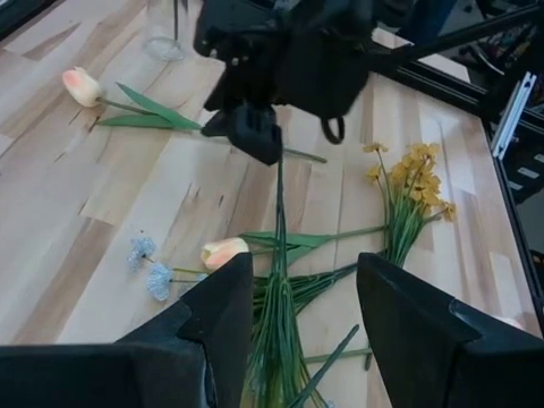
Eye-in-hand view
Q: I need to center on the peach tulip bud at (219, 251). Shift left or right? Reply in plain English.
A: To grasp the peach tulip bud at (219, 251), the jaws have to slide left.
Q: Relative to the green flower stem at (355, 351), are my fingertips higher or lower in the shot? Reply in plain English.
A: In the shot, the fingertips appear higher than the green flower stem at (355, 351).
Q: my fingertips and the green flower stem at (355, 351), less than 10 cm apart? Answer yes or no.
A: no
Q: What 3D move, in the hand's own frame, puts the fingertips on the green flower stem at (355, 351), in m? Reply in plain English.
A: The TCP reaches the green flower stem at (355, 351) after a tool-frame translation of 0.069 m to the right, 0.196 m down and 0.189 m forward.
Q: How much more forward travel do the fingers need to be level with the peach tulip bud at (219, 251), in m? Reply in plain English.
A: The along-axis distance from the fingertips to the peach tulip bud at (219, 251) works out to 0.206 m.
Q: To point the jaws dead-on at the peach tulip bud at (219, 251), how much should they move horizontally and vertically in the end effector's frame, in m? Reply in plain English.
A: In gripper coordinates, pointing the fingers straight at the peach tulip bud at (219, 251) calls for a shift of 0.059 m to the left and 0.097 m down.
